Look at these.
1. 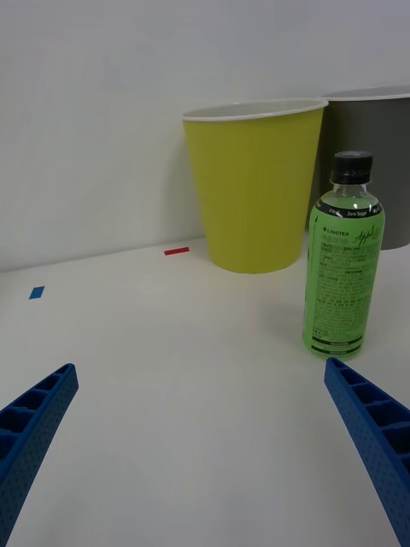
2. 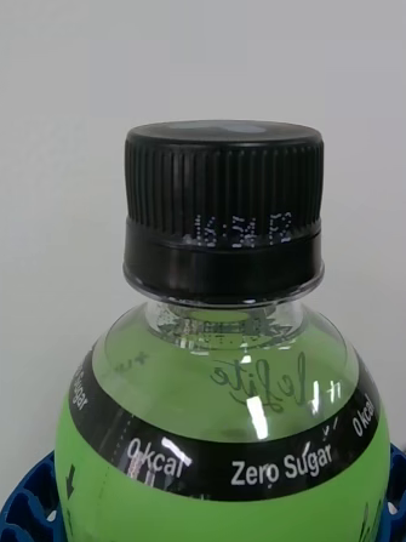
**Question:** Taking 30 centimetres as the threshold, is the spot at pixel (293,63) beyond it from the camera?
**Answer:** No.

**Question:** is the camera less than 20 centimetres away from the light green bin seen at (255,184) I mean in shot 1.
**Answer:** No.

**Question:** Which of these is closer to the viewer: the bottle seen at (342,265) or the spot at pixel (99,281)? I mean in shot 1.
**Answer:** The bottle seen at (342,265).

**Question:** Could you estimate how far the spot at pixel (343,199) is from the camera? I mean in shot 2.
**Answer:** Roughly 24.0 centimetres.

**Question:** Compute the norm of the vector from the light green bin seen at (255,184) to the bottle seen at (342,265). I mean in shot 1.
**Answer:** Roughly 19.4 centimetres.

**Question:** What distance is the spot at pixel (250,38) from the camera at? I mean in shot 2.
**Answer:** Roughly 20.3 centimetres.

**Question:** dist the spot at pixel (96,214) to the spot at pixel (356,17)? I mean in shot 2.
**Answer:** Roughly 15.0 centimetres.

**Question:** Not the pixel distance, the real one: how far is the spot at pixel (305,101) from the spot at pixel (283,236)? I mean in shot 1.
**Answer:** Roughly 20.9 centimetres.

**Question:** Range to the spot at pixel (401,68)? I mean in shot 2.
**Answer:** Roughly 23.2 centimetres.

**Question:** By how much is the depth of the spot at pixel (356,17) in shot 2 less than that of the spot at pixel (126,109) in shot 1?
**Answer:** 31.7 centimetres.

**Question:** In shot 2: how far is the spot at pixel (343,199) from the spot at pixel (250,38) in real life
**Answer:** Roughly 8.9 centimetres.

